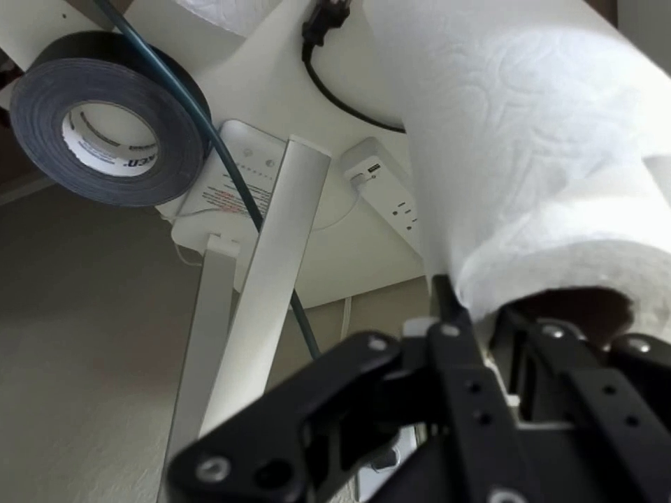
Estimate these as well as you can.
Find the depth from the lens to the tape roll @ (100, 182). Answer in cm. 49.5 centimeters
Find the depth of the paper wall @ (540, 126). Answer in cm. 12.4 centimeters
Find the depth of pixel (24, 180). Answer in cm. 139.1 centimeters
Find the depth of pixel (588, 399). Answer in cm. 9.0 centimeters
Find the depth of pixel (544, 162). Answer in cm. 11.9 centimeters
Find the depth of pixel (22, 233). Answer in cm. 121.5 centimeters
